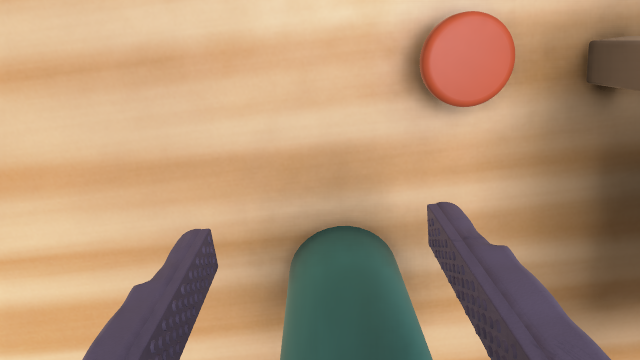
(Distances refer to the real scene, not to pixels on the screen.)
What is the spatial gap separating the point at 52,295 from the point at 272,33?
0.206 meters

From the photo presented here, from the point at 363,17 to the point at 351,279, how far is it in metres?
0.130

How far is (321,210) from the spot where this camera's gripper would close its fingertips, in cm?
8.8

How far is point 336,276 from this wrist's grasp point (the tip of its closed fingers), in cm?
4.5

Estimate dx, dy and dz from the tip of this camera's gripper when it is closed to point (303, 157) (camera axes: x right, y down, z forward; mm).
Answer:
(-9, -34, 78)

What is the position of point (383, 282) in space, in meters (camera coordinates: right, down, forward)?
(0.029, 0.047, 0.203)

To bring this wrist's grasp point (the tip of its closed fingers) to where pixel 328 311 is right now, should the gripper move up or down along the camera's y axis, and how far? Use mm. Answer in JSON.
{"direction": "down", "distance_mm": 33}

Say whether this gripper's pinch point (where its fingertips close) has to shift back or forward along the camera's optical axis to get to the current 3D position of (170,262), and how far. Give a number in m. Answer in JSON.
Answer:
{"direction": "back", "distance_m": 0.026}

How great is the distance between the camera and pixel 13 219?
0.254m

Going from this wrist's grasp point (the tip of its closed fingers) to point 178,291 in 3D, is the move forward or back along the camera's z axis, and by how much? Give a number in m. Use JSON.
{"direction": "back", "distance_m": 0.041}

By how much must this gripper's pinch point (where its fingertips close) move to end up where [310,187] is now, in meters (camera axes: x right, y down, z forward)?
(-0.006, -0.017, 0.083)

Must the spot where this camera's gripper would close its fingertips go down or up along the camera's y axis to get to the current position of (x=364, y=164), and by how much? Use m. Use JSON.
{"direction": "up", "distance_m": 0.030}

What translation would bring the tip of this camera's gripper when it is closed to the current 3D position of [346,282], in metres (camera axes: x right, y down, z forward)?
(0.012, 0.025, 0.031)

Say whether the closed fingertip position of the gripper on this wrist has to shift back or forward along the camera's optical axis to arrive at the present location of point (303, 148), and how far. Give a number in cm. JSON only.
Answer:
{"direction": "forward", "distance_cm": 7.6}

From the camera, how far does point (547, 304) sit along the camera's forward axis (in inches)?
3.89

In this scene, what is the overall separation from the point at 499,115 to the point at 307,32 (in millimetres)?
112

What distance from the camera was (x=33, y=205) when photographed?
0.251 meters

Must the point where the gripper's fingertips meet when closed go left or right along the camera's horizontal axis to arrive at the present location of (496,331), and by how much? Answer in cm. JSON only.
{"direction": "right", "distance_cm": 4.0}

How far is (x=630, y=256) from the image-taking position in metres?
0.266

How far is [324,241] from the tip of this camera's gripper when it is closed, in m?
0.077
